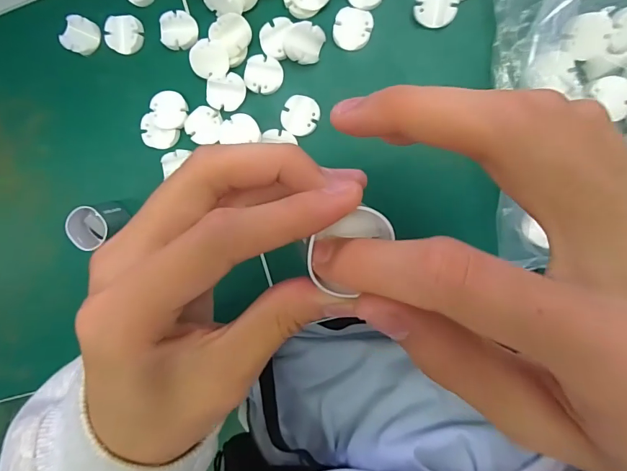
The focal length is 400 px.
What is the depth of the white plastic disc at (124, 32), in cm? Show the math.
Edges: (124, 15), (124, 55)
Real size ≈ 3.0 cm
Apparent size = 55 - 15 = 40 px
Distance from the camera = focal length × real size / apparent size = 400 × 3.0 / 40 = 30.0 cm
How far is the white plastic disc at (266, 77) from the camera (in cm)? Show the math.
Edges: (262, 54), (262, 94)
Real size ≈ 2.8 cm
Apparent size = 94 - 54 = 40 px
Distance from the camera = focal length × real size / apparent size = 400 × 2.8 / 40 = 28.0 cm
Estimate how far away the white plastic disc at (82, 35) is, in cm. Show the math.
Edges: (64, 29), (100, 43)
Real size ≈ 2.9 cm
Apparent size = √((100 - 64)² + (43 - 29)²) = 39 px
Distance from the camera = focal length × real size / apparent size = 400 × 2.9 / 39 = 29.7 cm
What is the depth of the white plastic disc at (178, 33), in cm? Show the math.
Edges: (178, 10), (178, 50)
Real size ≈ 3.0 cm
Apparent size = 50 - 10 = 40 px
Distance from the camera = focal length × real size / apparent size = 400 × 3.0 / 40 = 30.0 cm
